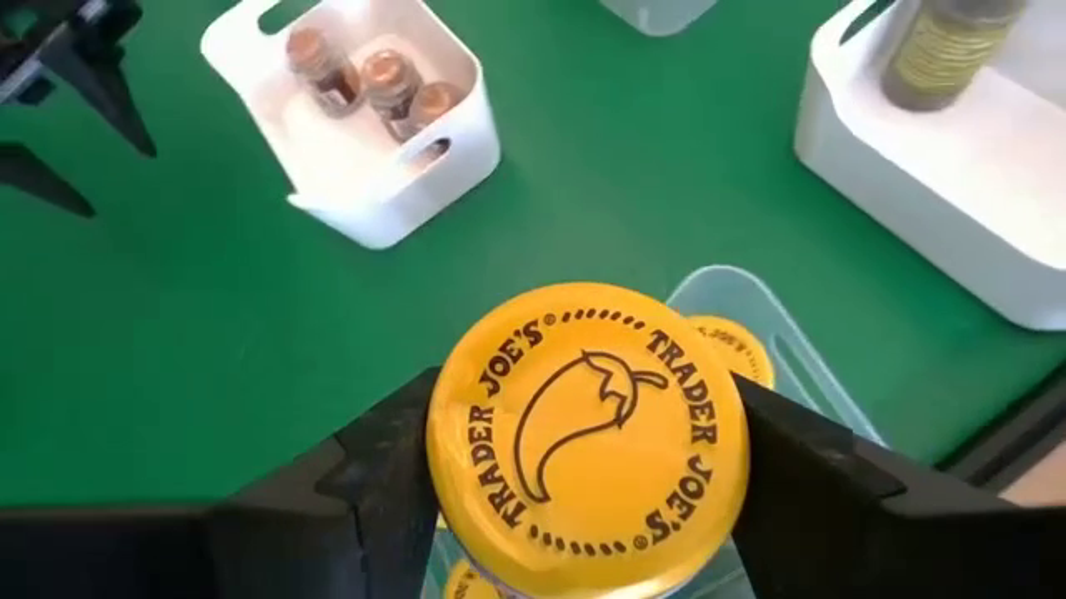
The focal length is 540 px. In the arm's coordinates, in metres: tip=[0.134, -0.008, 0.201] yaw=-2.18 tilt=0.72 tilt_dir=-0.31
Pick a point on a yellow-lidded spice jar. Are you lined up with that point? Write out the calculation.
Yellow-lidded spice jar: pixel (587, 436)
Where the gripper would land, going straight down: (583, 391)
Gap right in the image ≈ 0.005 m
Gap up in the image ≈ -0.010 m
Image right, in the arm's axes = (cos(yaw), sin(yaw)) = (cos(-2.18), sin(-2.18)) = (-0.572, -0.820)
Image up, in the arm's axes = (-sin(yaw), cos(yaw)) = (0.820, -0.572)
Move = gap right * image right + gap up * image up = 0.005 * (-0.572, -0.820) + (-0.010) * (0.820, -0.572) = (-0.011, 0.002) m
Goal = tip + move = (0.134, -0.008) + (-0.011, 0.002) = (0.123, -0.006) m
Length of the move = sqrt((-0.011)^2 + 0.002^2) = 0.011 m
Lined up (within 0.02 m)? 0.011 < 0.02, so yes
